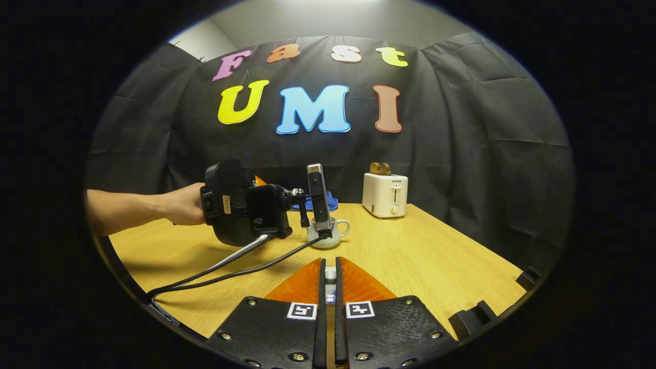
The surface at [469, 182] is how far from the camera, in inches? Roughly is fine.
21 inches

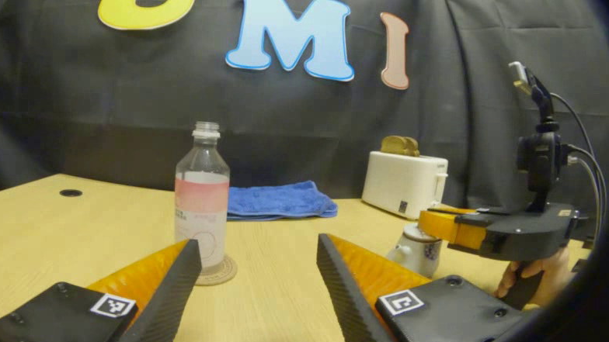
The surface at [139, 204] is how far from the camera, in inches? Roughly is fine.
19 inches

